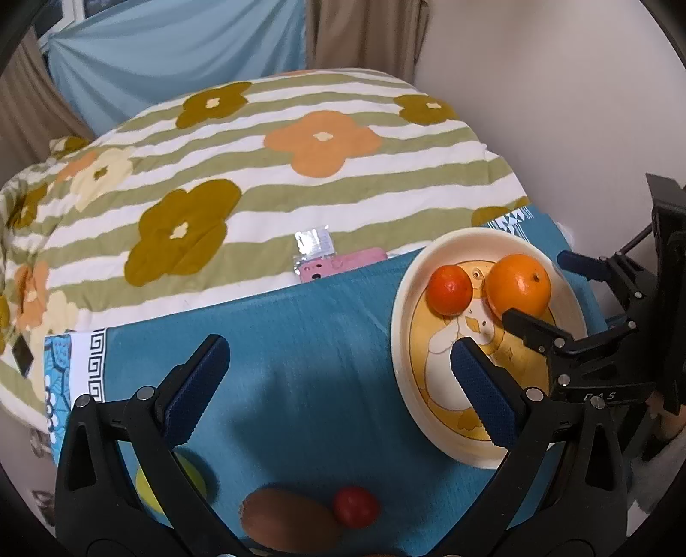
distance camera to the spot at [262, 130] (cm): 62.0
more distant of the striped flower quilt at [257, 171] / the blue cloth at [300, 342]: striped flower quilt
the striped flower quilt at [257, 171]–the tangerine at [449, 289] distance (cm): 49.6
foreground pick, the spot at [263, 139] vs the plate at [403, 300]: plate at [403, 300]
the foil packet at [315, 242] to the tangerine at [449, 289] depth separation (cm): 28.1
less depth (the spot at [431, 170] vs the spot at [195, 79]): spot at [431, 170]
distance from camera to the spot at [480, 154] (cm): 58.6
